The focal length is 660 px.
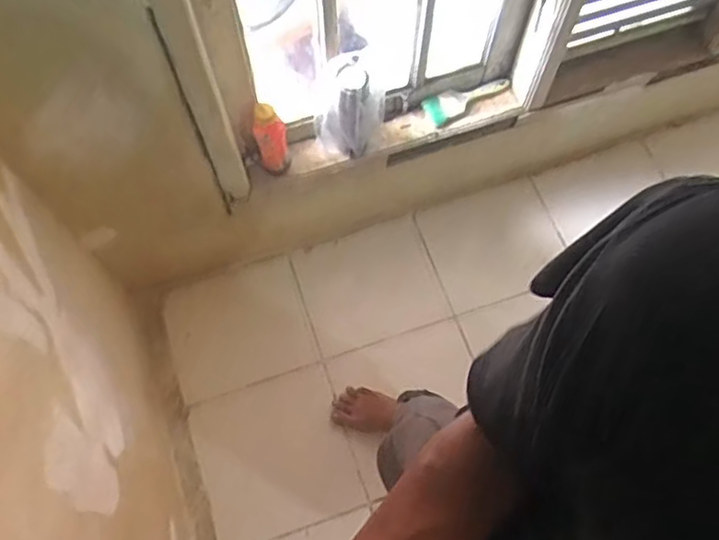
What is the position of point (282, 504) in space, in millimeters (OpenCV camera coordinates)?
(-144, 436, 1226)

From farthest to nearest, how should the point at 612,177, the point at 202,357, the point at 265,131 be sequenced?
the point at 612,177, the point at 202,357, the point at 265,131

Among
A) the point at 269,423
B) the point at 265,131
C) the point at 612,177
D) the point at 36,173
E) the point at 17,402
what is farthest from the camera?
the point at 612,177

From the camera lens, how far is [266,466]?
4.050 ft

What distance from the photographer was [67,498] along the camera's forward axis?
797 millimetres

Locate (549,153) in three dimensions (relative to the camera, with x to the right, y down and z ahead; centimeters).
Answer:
(41.9, -25.7, 145.3)

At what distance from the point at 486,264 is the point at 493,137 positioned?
349 millimetres

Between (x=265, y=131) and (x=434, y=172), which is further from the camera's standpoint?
(x=434, y=172)

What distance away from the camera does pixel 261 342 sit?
56.48 inches

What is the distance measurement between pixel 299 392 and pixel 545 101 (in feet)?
2.475

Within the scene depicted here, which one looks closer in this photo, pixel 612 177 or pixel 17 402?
pixel 17 402

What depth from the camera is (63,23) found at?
2.431 feet

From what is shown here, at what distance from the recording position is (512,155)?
1391 mm

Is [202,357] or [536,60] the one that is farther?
[202,357]

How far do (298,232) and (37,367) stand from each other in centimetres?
64.0

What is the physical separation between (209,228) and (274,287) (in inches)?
7.82

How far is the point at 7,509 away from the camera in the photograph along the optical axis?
2.138ft

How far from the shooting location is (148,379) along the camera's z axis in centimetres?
123.2

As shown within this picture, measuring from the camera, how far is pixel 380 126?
121.8 centimetres

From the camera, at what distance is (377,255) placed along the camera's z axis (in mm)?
1487

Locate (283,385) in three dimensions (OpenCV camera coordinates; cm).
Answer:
(-14.9, 22.6, 128.8)

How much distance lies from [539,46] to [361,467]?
33.65 inches

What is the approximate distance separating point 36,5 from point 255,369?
90.7 cm
